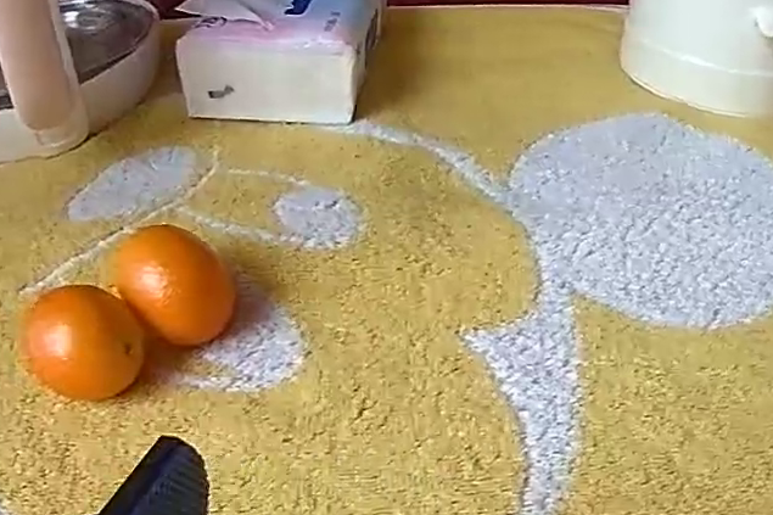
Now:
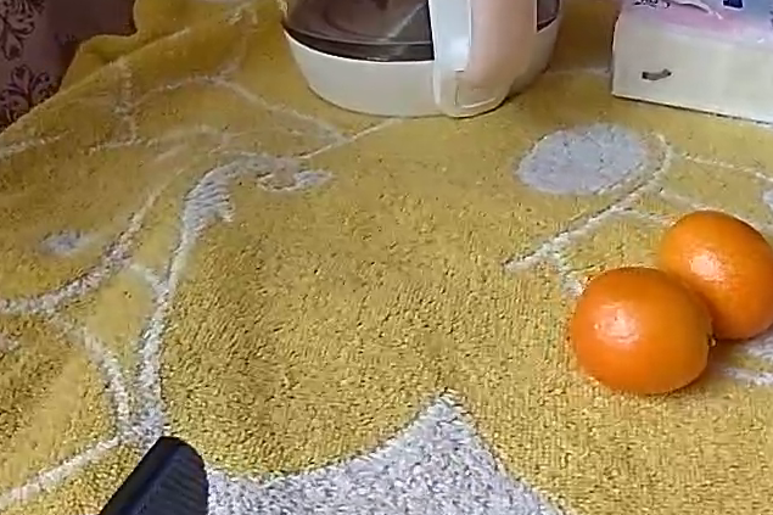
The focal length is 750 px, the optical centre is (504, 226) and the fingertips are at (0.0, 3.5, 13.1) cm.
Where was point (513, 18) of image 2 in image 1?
[45, 66]
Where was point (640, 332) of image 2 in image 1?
[68, 345]
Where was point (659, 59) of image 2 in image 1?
[220, 76]
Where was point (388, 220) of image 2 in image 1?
out of view
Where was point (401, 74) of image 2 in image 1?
[1, 124]
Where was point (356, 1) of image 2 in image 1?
out of view
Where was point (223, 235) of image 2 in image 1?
out of view
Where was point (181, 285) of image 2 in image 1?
out of view
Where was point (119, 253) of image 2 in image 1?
out of view
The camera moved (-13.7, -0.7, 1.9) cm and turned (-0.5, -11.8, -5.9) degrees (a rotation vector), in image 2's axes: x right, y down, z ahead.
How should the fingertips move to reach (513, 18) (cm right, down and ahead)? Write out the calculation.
Match in image 1: (45, 66)
Lens distortion: too large to triangulate
Estimated depth ~ 28.8 cm
Right of the camera ~ 0.3 cm
Down from the camera ~ -8.2 cm
Offset = (right, down, depth) - fingertips = (0.3, -8.2, 28.8) - (0.0, 3.5, 13.1) = (0.3, -11.7, 15.7) cm
Between the fingers? no
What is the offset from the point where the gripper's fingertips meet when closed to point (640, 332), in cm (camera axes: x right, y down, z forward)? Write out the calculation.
Match in image 1: (68, 345)
Lens distortion: too large to triangulate
Estimated depth ~ 20.9 cm
Right of the camera = (x - centre x) * depth / focal length = (640 - 504) * 20.9 / 750 = 3.8 cm
Down from the camera = (y - centre y) * depth / focal length = (332 - 226) * 20.9 / 750 = 3.0 cm
Offset = (right, down, depth) - fingertips = (3.8, 3.0, 20.9) - (0.0, 3.5, 13.1) = (3.8, -0.5, 7.8) cm
Between the fingers? no
